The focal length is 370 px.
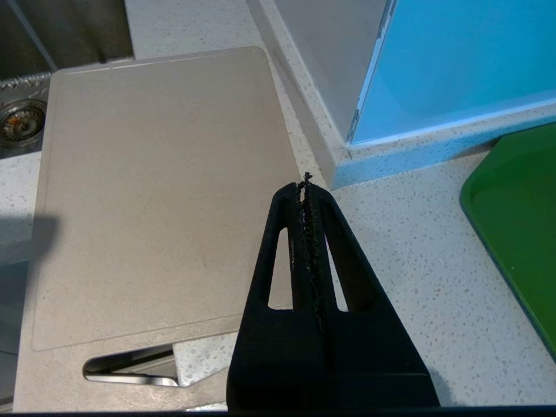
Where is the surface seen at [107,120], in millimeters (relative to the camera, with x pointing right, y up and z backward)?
(-182, 93, -391)

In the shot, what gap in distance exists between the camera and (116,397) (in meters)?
0.270

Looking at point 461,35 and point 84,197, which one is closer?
point 461,35

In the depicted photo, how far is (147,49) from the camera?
454 millimetres

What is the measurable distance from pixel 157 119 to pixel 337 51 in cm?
20.2

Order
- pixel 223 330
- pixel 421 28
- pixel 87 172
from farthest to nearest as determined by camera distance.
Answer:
pixel 87 172 → pixel 223 330 → pixel 421 28

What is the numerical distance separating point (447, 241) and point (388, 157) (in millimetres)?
95

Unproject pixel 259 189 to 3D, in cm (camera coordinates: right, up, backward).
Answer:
(-1.8, 1.9, -35.9)

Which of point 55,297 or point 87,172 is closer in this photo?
point 55,297

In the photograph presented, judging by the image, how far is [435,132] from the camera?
1.155 feet

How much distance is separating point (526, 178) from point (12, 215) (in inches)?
19.92

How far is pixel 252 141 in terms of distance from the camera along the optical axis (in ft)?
1.268

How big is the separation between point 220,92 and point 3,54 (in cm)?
52.3

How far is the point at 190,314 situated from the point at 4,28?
65.3cm

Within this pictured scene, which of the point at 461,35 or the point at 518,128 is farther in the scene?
the point at 518,128

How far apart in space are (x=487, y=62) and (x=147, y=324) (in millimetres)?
337

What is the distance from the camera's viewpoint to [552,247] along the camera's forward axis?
352 millimetres

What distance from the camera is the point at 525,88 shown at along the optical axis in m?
0.340

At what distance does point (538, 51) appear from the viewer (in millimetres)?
296

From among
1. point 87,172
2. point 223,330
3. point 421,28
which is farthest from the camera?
point 87,172

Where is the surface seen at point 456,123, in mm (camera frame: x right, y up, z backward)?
(168, 80, -356)

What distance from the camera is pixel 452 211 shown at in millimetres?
366

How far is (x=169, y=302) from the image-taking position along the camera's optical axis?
306 mm
